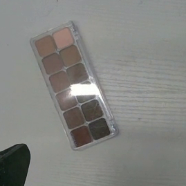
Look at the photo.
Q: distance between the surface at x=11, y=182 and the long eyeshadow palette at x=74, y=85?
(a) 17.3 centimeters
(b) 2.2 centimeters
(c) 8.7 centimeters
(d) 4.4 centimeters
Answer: (a)
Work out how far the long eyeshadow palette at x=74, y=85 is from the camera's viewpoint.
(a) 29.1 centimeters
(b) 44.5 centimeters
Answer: (a)
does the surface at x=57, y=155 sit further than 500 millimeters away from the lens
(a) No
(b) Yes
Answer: (a)
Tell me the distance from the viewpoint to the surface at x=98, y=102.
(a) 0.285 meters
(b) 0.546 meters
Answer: (a)
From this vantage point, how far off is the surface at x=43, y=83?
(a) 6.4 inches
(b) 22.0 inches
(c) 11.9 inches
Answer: (c)
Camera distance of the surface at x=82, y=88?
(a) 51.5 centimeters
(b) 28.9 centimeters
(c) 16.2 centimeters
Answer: (b)
